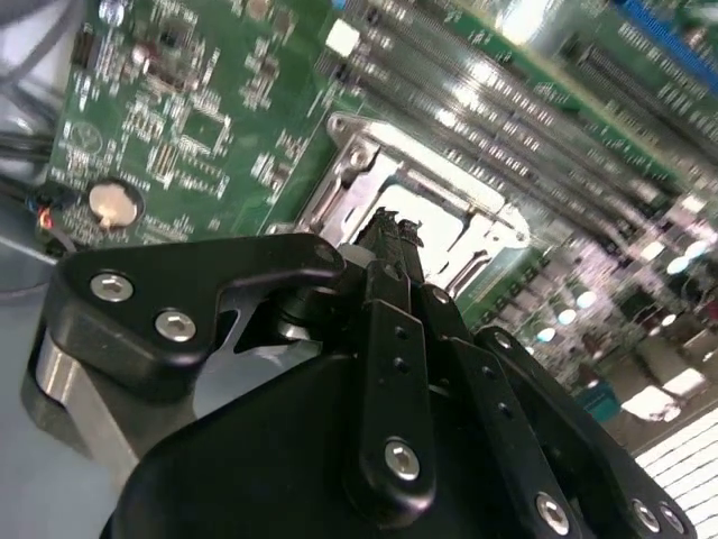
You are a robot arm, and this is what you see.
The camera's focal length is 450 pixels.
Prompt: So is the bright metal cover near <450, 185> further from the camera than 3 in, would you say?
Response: Yes.

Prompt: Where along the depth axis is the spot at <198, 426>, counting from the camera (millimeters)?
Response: 62 mm.

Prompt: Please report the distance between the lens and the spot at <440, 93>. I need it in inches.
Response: 6.4 in.

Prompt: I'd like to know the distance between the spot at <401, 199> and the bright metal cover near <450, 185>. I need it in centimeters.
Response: 2.1 cm.

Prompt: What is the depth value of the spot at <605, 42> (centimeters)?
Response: 15.5 cm.

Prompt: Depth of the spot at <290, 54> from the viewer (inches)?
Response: 6.3 in.

